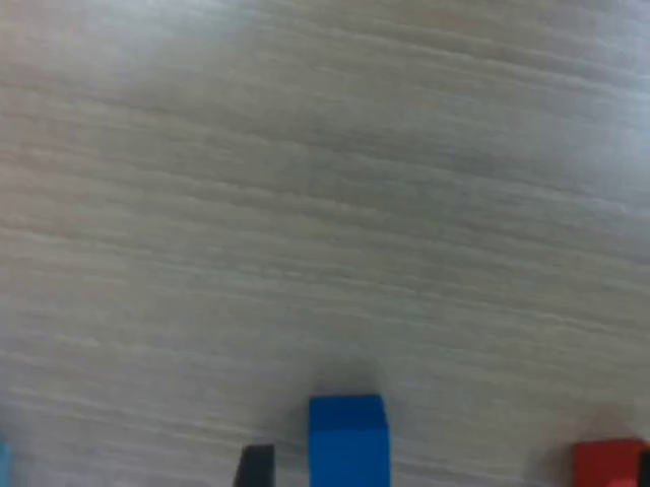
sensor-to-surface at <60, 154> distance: 200 mm.
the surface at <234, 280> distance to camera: 210 mm.
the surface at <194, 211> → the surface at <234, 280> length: 27 mm.
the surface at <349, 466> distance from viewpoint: 195 mm.
